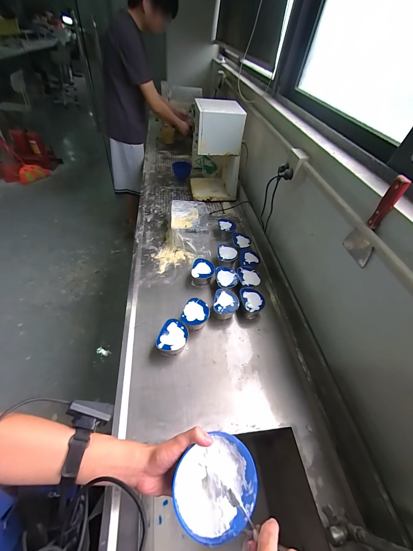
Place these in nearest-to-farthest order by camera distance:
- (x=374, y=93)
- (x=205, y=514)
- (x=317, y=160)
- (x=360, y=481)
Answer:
1. (x=205, y=514)
2. (x=360, y=481)
3. (x=317, y=160)
4. (x=374, y=93)

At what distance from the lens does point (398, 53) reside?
3.212ft

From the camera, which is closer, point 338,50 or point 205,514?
point 205,514

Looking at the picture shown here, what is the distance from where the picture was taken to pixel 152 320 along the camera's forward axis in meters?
0.818

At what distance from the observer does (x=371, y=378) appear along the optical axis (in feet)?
1.968

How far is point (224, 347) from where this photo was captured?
0.763 m

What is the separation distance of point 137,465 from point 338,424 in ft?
1.771

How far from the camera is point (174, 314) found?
0.836m

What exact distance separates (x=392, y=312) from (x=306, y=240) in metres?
0.349

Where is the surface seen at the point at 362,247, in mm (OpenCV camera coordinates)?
(408, -74, 599)

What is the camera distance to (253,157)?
1192 millimetres

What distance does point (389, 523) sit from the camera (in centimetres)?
46.9

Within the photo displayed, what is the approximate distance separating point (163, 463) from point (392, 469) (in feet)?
1.809

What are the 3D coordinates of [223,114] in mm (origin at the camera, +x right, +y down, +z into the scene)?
(77, -719, 1022)

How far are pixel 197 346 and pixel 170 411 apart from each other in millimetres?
203

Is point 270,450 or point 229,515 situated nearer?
point 229,515

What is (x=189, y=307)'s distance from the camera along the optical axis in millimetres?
793

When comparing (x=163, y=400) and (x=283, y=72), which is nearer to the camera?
(x=163, y=400)

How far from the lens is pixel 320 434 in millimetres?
641

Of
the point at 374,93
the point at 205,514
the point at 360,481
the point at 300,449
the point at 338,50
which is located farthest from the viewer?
the point at 374,93

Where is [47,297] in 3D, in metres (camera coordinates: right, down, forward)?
(-1.192, 0.161, 1.714)

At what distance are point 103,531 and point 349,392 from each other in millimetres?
666

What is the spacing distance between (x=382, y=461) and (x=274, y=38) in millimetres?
1596
